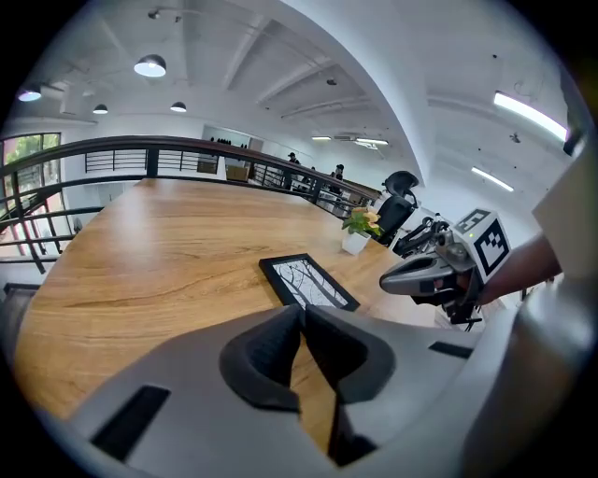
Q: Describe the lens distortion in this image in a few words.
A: Strong fisheye curvature with dark corners.
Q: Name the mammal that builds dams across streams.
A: The beaver.
Q: Determine whether the surface at (325, 181) is positioned at a distance of less than 100 centimeters from the camera.
A: no
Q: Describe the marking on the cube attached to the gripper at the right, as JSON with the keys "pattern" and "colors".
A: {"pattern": "blocky square fiducial marker", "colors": ["black", "white"]}
Q: Which has the larger distance to the camera, the dark railing at (187, 148) or the surface at (423, 184)? Tell me briefly.
A: The surface at (423, 184) lies farther out.
Q: Say the depth of the surface at (240, 251). Give it in cm. Tell me briefly.
A: Roughly 26.1 centimeters.
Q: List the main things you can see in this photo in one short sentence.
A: A wooden table holds a framed picture and a potted plant, with grippers, a railing, an office chair and ceiling lights also in view.
